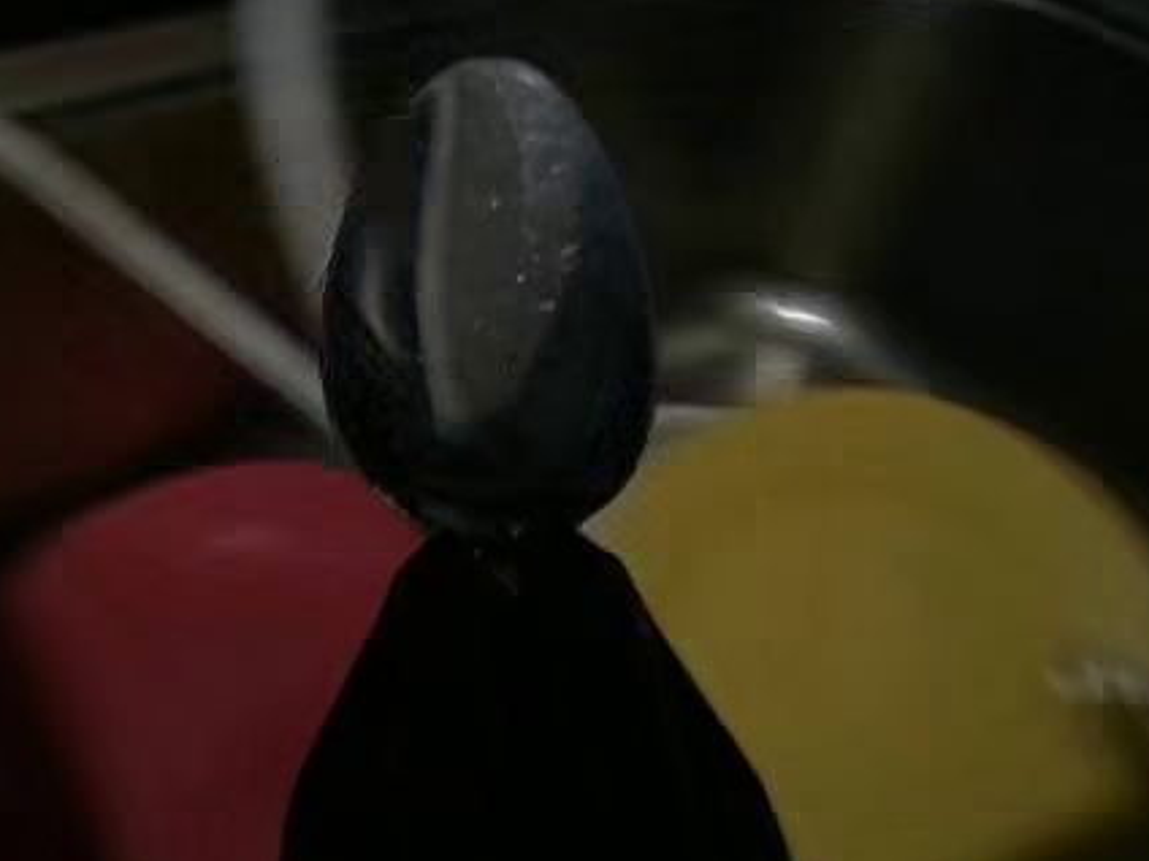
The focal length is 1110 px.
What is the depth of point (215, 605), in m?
0.40
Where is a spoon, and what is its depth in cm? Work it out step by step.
Location: (486, 291)
Endpoints: (487, 58), (487, 529)
Size in the image = 529 - 58 = 471 px
Actual size ≈ 4.5 cm
Distance from the camera = focal length × actual size / size in the image = 1110 × 4.5 / 471 = 10.6 cm
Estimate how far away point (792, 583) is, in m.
0.36
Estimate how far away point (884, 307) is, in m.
0.53
